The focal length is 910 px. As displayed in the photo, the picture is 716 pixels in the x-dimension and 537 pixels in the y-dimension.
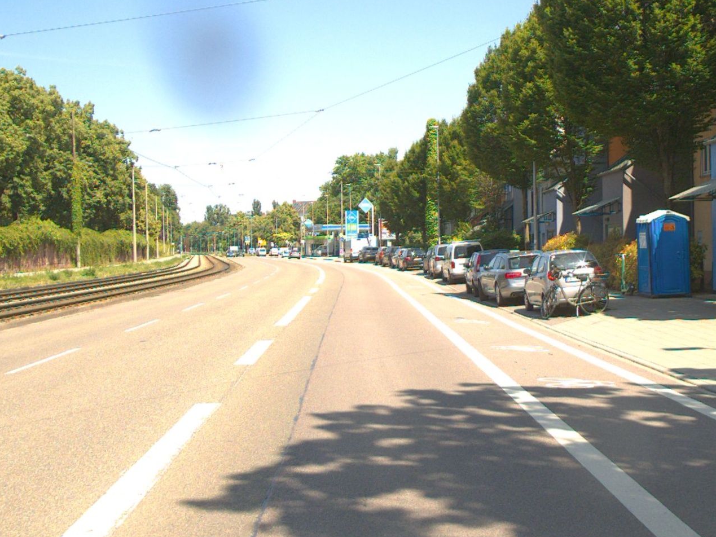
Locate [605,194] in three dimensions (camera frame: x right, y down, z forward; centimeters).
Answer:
(970, -278, 3552)

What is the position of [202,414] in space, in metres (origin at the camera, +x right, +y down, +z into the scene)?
(-1.44, 1.29, 8.51)

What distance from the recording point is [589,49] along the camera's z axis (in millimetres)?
26726

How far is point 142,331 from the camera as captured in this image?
17870mm

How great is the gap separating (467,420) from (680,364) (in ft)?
18.4

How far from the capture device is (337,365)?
1185 cm

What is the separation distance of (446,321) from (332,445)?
13.0 meters

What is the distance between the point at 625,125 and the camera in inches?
1087

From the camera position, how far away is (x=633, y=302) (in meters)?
22.6

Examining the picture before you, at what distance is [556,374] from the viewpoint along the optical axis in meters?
11.3

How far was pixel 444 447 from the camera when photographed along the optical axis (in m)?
7.17

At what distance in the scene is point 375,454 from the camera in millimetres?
6901

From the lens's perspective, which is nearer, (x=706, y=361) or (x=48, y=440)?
(x=48, y=440)

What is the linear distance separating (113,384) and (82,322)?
1071cm

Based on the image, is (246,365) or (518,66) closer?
(246,365)

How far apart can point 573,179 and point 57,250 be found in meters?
45.9

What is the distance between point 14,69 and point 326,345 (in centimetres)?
6554

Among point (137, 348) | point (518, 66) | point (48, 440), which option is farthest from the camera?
point (518, 66)

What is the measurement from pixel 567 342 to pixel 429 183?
177ft

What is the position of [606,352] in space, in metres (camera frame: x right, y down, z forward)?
(3.90, 1.26, 14.24)

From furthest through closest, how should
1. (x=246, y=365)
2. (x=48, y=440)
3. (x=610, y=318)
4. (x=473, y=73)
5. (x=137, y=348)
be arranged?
(x=473, y=73)
(x=610, y=318)
(x=137, y=348)
(x=246, y=365)
(x=48, y=440)

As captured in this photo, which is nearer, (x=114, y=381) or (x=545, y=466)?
(x=545, y=466)

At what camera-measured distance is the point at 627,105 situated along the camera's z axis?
87.0 feet
